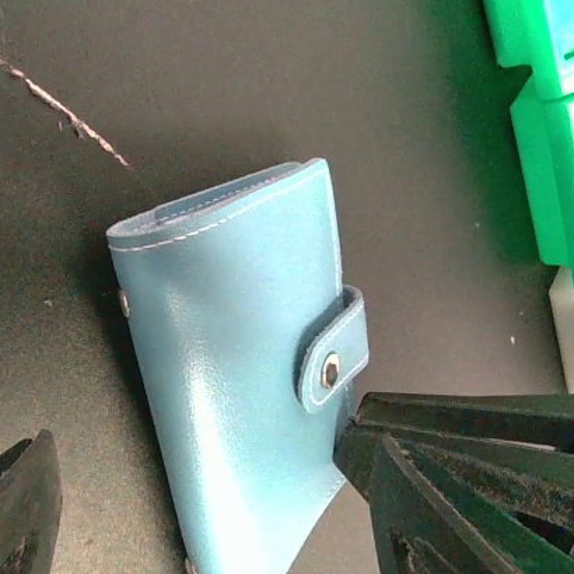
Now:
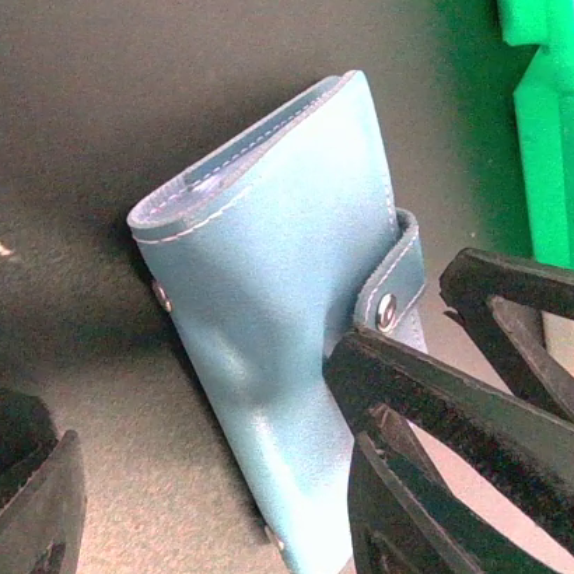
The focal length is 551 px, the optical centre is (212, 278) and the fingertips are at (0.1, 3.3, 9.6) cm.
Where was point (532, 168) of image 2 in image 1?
[530, 170]
